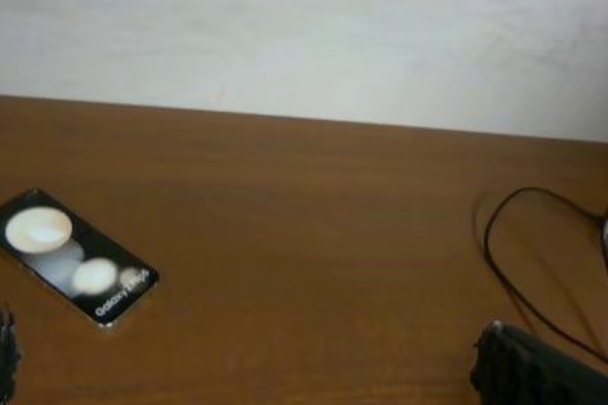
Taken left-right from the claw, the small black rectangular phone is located 6.5 in left.
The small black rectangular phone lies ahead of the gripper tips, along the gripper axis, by 11.3 in.
